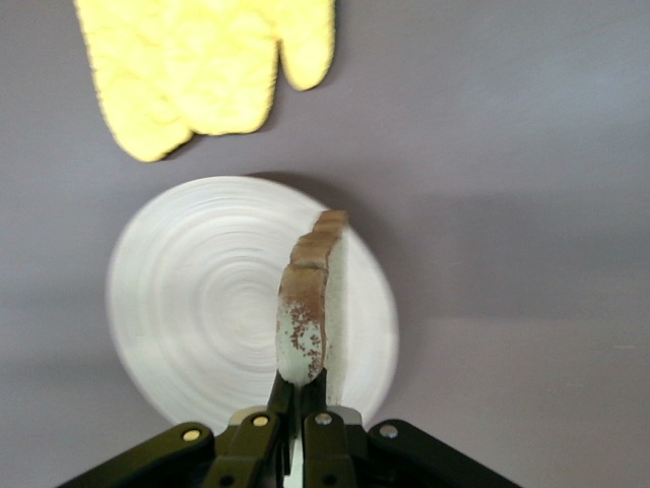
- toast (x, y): x=311, y=305
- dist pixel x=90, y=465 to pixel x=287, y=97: 558 millimeters
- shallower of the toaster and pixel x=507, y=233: not found
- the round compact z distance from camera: no round compact in this image
